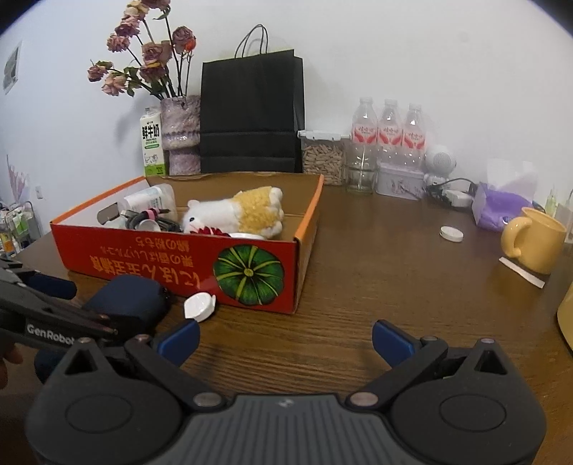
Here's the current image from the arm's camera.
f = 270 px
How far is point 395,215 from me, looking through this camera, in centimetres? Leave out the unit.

44.5

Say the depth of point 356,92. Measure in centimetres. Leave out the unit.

56.9

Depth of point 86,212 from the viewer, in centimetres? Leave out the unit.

30.5

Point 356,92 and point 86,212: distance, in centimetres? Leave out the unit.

64.6

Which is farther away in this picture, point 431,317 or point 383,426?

point 431,317

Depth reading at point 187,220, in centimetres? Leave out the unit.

29.6

